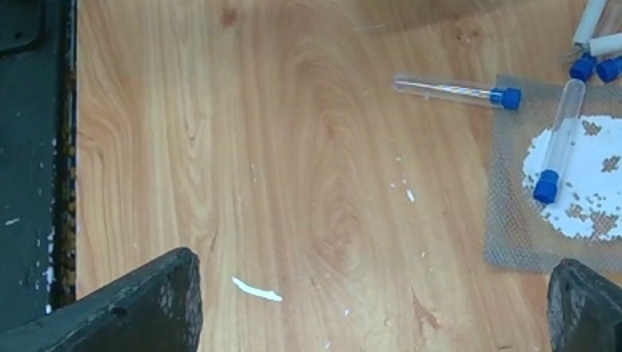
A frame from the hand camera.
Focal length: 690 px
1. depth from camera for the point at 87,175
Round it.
47 cm.
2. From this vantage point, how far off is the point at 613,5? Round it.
43 cm.
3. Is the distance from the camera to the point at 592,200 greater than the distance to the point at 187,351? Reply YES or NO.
YES.
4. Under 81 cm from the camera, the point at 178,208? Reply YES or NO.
YES.
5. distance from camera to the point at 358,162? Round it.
43 cm.
